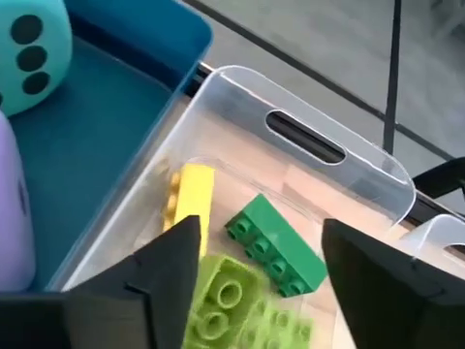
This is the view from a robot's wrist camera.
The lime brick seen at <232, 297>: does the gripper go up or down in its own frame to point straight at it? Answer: To aim directly at the lime brick seen at <232, 297>, the end effector must shift, in its own frame, down.
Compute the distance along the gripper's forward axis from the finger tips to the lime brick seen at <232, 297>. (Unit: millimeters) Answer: 33 mm more.
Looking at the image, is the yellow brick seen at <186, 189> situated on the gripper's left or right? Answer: Left.
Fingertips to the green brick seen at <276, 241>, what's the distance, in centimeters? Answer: About 8.4 cm from the green brick seen at <276, 241>.
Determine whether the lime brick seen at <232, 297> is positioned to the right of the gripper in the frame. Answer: No.
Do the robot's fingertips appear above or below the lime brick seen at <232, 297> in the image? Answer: The robot's fingertips appear above the lime brick seen at <232, 297> in the image.
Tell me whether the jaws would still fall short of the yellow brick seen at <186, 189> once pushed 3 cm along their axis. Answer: Yes.
